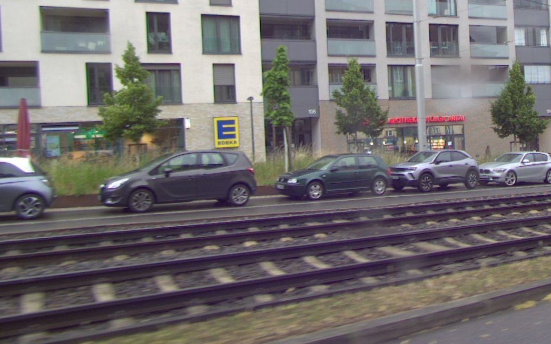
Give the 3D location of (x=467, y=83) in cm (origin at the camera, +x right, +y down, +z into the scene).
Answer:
(1406, -624, 3617)

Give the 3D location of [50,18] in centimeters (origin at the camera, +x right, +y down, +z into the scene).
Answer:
(-1277, -862, 3205)

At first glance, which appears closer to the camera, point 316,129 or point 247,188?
point 247,188

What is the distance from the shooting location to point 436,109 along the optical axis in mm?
35712

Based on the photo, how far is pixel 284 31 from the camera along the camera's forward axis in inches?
1382

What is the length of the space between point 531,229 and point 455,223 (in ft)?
4.68

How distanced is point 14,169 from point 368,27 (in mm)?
26514

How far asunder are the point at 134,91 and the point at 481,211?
1806cm

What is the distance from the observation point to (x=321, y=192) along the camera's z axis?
1739 cm

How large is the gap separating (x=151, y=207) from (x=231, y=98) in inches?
745

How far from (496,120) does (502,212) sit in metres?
20.8

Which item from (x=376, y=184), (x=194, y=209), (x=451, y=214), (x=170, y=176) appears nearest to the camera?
(x=451, y=214)

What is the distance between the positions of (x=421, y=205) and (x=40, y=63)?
24628 mm

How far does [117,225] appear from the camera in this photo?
970 cm

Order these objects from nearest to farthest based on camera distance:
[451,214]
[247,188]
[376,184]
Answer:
[451,214], [247,188], [376,184]

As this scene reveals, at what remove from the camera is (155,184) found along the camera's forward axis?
14.5m

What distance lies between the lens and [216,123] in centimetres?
3214

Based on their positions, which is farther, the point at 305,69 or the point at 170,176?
the point at 305,69

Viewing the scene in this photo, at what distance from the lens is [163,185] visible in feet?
48.2

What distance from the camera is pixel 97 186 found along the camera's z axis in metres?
14.4

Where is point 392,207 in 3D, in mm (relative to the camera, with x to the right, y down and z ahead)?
(2769, 827, 12151)

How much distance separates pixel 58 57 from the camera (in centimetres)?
3019

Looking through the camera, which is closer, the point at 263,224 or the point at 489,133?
the point at 263,224
